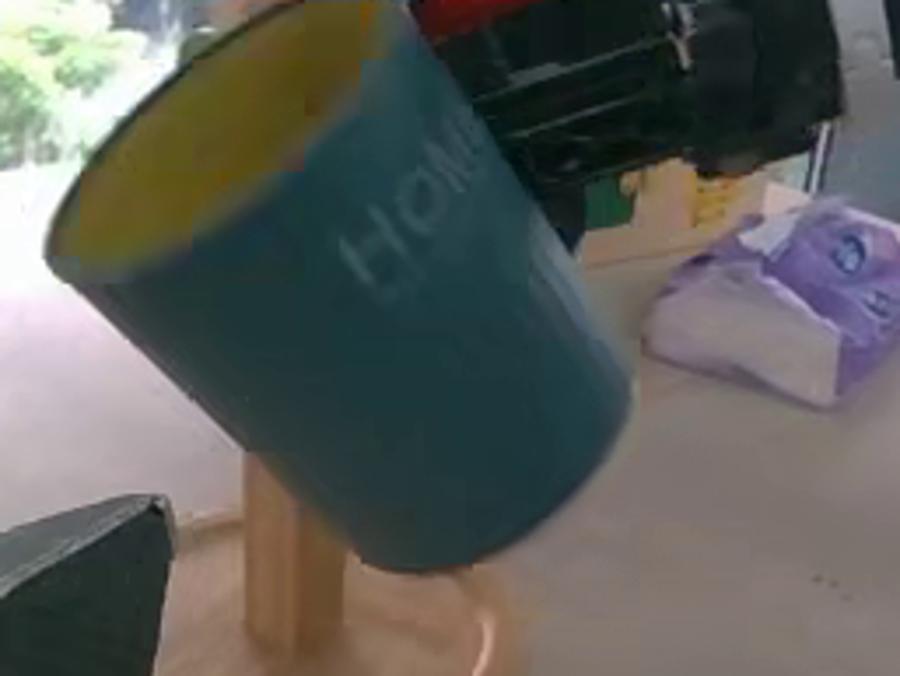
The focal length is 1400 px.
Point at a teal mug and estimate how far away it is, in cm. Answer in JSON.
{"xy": [299, 225], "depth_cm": 21.7}
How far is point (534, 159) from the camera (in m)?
0.30
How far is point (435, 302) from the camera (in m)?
0.24
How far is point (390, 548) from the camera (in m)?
0.28
